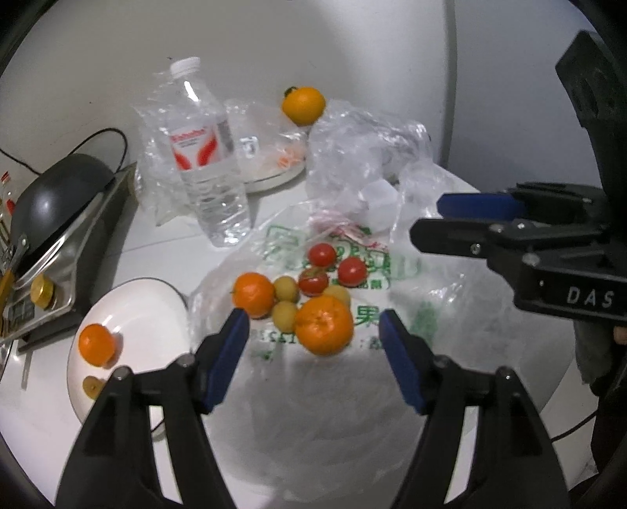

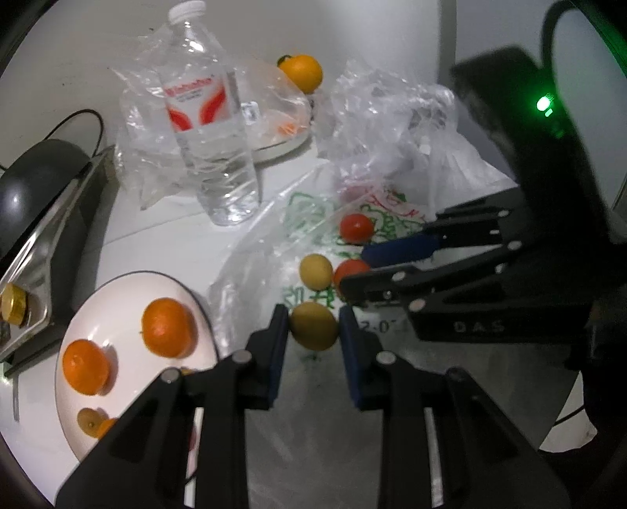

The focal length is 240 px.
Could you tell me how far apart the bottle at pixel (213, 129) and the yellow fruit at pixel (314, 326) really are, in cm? 16.6
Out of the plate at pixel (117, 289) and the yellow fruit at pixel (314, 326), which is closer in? yellow fruit
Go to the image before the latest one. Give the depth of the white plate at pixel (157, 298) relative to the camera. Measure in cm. 20.5
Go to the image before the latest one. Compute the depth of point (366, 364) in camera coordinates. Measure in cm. 17.1
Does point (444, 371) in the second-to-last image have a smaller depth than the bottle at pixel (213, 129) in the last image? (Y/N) Y.
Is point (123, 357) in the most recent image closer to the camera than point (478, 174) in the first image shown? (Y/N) Y.
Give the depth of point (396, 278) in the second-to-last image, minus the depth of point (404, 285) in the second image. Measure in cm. 12.0
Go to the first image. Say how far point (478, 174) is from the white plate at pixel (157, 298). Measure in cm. 67.6
